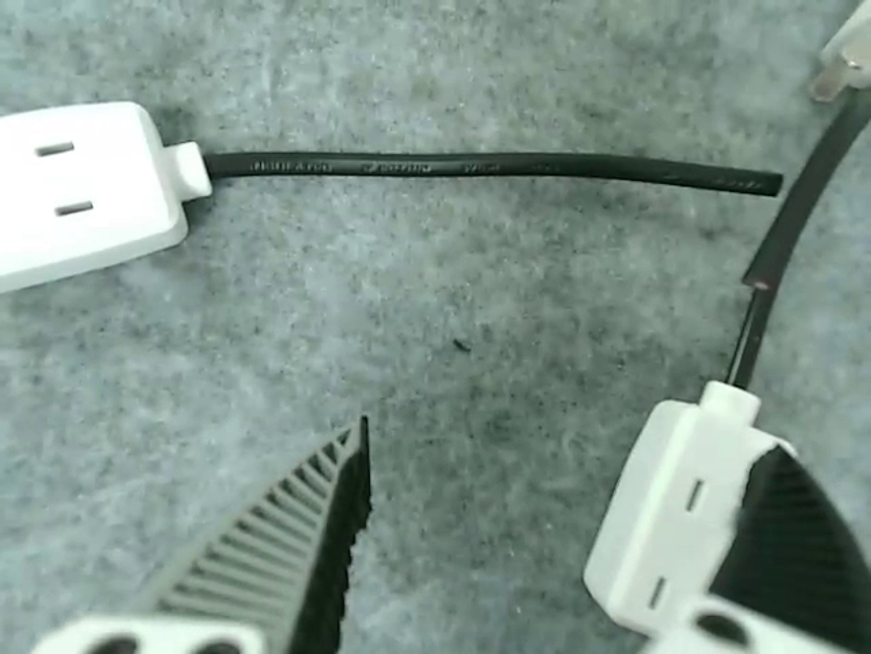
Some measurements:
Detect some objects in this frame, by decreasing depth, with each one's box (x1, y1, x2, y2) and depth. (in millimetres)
- white electrical plug: [811, 0, 871, 102]; 159 mm
- black cable: [724, 287, 778, 390]; 148 mm
- black cable: [743, 91, 871, 289]; 143 mm
- black cable: [206, 153, 783, 196]; 143 mm
- white electrical plug: [584, 382, 792, 636]; 131 mm
- white electrical plug: [0, 102, 212, 293]; 121 mm

